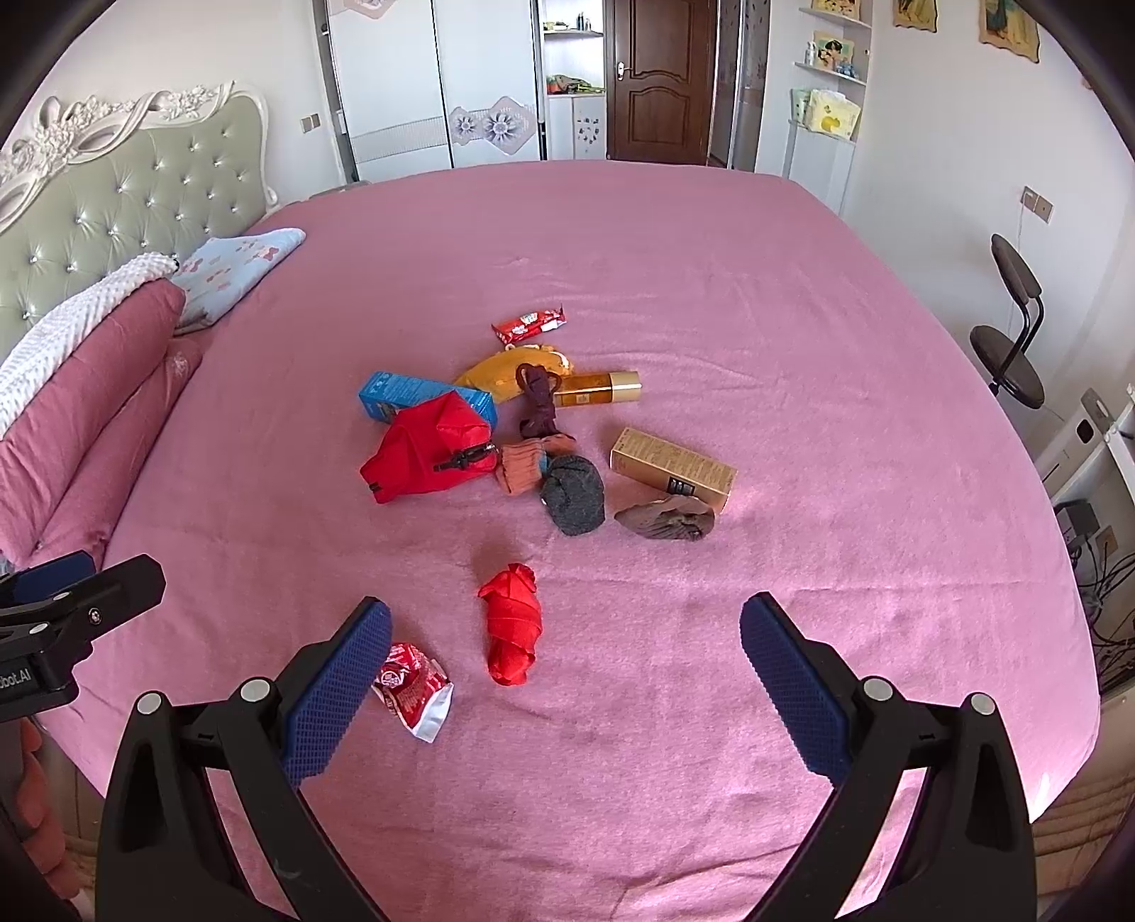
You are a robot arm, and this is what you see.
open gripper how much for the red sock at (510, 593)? 4.3 centimeters, roughly.
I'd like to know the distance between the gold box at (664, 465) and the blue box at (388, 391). Close to 32.7 centimeters.
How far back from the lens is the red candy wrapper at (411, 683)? Roughly 30.4 centimeters from the viewpoint.
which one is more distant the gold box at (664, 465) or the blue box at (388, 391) Looks like the blue box.
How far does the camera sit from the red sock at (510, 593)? 33.6 centimeters, roughly.
